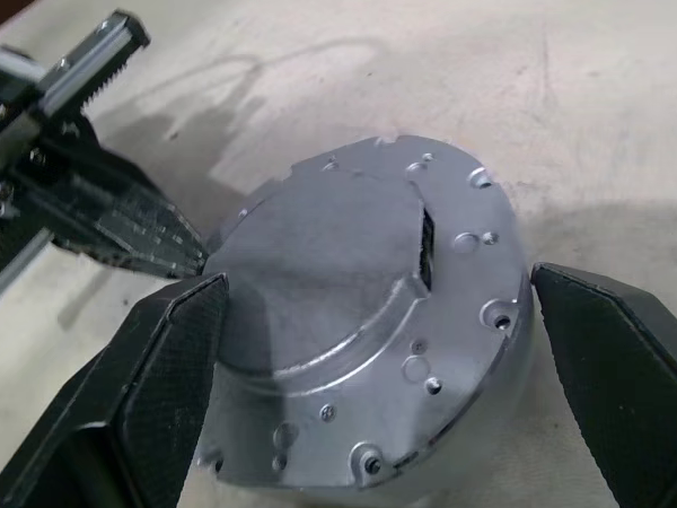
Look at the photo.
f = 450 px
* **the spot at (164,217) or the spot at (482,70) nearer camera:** The spot at (164,217)
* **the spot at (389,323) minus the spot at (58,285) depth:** -10.5 cm
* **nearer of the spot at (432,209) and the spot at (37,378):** The spot at (432,209)
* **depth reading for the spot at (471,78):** 16.8 cm
